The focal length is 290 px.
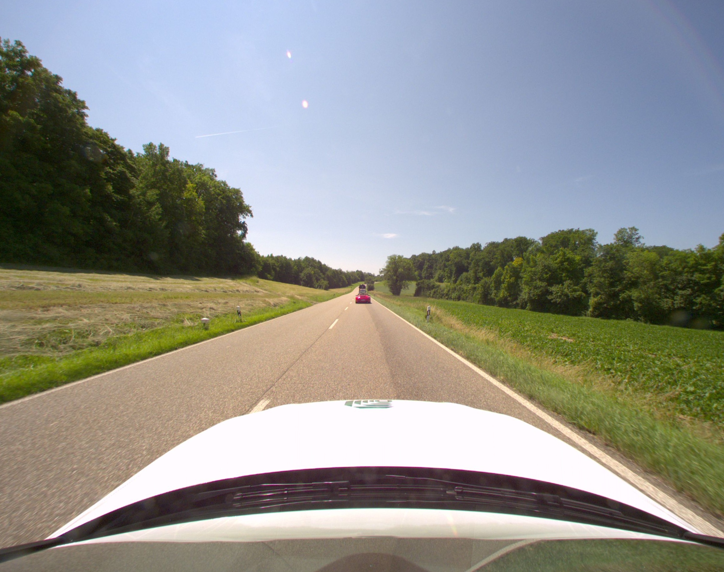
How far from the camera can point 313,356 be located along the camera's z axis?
6910 mm

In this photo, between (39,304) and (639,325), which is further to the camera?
(639,325)

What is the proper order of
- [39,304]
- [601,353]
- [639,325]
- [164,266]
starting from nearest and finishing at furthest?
[39,304] → [601,353] → [164,266] → [639,325]

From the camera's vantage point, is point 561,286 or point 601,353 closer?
point 601,353

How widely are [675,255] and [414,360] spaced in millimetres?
70588

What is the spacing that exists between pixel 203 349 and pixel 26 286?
33.7ft

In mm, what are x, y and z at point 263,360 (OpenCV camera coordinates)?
(-2214, 1652, 6571)

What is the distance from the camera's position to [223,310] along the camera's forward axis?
1763 cm

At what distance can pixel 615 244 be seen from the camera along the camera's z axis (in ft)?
201

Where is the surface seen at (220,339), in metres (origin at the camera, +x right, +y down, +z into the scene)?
(-4.68, 1.76, 9.67)

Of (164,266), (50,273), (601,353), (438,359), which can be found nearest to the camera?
(438,359)

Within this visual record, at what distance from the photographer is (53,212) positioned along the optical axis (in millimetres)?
24225

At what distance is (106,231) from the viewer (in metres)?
32.4

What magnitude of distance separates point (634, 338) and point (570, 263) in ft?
175

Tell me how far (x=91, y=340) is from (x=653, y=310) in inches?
3013

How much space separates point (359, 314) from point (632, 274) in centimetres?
6273

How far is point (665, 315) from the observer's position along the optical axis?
2102 inches

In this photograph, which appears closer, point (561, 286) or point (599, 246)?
point (599, 246)

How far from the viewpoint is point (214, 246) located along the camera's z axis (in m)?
78.3

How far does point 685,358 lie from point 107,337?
28.9 meters

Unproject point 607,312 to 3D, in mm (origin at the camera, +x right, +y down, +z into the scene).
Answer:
(52252, 5545, 61791)

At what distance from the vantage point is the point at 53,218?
2407 cm

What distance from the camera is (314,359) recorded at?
6633mm
